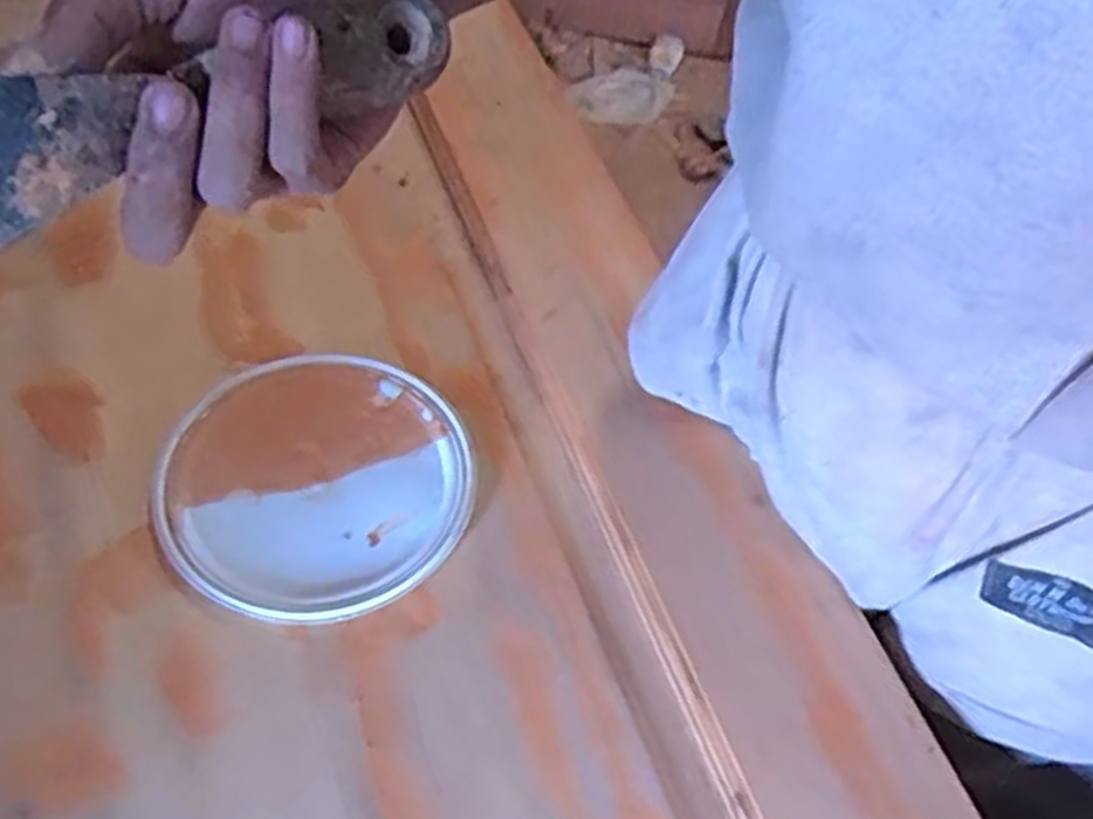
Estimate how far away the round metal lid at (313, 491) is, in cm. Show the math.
Edges: (150, 489), (476, 489)
Actual size ≈ 18.5 cm
Size in the image = 476 - 150 = 326 px
Focal length ≈ 930 px
Distance = focal length · actual size / size in the image = 930 · 18.5 / 326 = 52.8 cm
